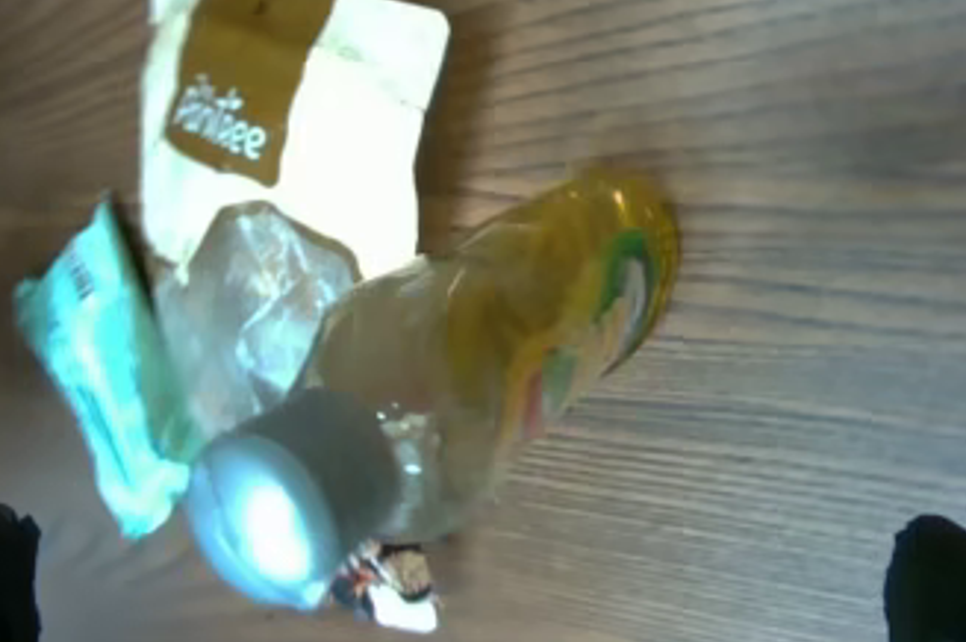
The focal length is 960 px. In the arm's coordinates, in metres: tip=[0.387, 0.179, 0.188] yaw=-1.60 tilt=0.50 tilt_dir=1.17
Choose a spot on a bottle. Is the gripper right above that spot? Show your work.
Bottle: at (472, 343)
Where the gripper would land: (811, 181)
Gap right in the picture ≈ -0.046 m
Gap up in the picture ≈ -0.016 m
Picture right, in the arm's axes = (cos(yaw), sin(yaw)) = (cos(-1.60), sin(-1.60)) = (-0.029, -1.000)
Picture up, in the arm's axes = (-sin(yaw), cos(yaw)) = (1.000, -0.029)
Move = gap right × picture right + gap up × picture up = -0.046 × (-0.029, -1.000) + (-0.016) × (1.000, -0.029) = (-0.015, 0.046) m
Goal = tip + move = (0.387, 0.179) + (-0.015, 0.046) = (0.372, 0.225) m
Distance to move = √((-0.015)² + 0.046²) = 0.048 m
Lined up (within 0.02 m)? 0.048 ≥ 0.02, so no
